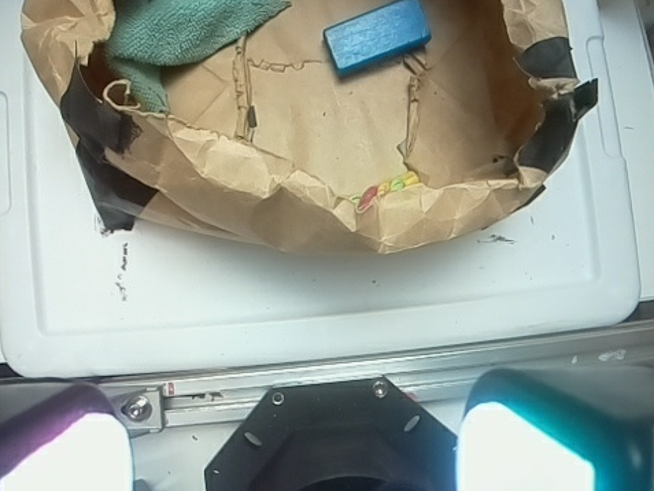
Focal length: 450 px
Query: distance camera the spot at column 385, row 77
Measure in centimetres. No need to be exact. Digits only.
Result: 27
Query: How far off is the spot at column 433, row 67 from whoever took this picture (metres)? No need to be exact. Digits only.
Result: 0.27
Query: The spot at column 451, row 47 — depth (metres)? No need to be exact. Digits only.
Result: 0.27
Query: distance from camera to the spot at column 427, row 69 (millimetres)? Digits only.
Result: 269
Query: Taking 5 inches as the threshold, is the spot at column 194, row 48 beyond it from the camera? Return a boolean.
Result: true
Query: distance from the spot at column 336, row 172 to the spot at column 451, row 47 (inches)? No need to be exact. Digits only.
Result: 4
